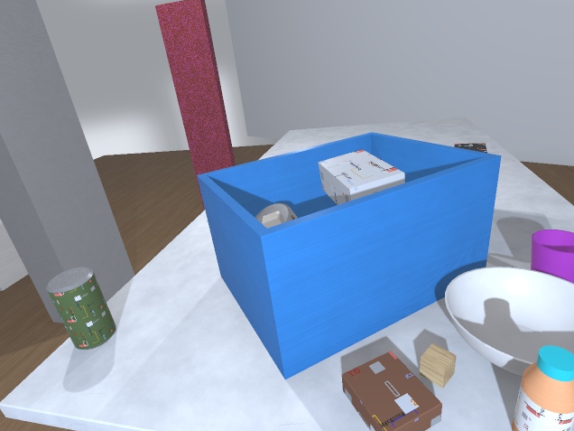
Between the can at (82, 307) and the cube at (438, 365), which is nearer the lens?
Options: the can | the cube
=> the cube
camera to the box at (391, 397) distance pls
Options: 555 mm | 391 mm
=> 391 mm
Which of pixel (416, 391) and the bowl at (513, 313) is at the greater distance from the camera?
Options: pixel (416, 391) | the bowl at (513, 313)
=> the bowl at (513, 313)
